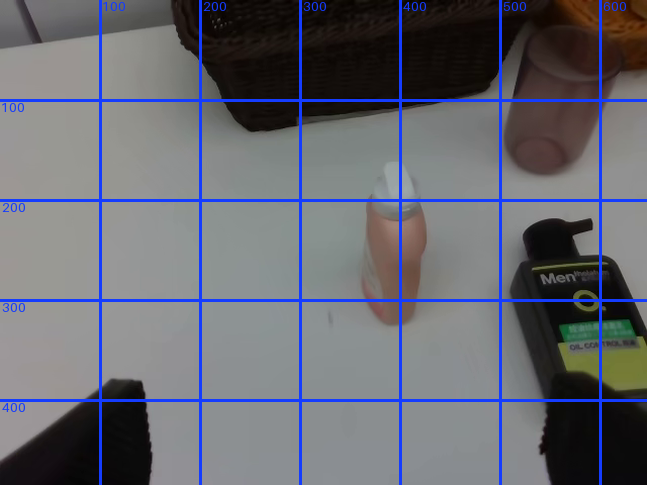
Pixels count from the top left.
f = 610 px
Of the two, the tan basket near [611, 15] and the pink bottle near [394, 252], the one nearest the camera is the pink bottle.
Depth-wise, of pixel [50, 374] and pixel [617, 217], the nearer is pixel [50, 374].
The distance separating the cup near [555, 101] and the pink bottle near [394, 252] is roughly 0.179 metres.
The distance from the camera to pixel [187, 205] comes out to 0.489 metres.
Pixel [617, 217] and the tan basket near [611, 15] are 0.219 metres apart.
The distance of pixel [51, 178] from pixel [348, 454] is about 0.331 metres.
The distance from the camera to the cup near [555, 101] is 0.434 metres.
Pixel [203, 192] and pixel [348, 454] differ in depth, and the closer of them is pixel [348, 454].
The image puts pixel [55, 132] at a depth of 0.541 metres.
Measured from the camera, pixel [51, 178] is 0.509 metres away.
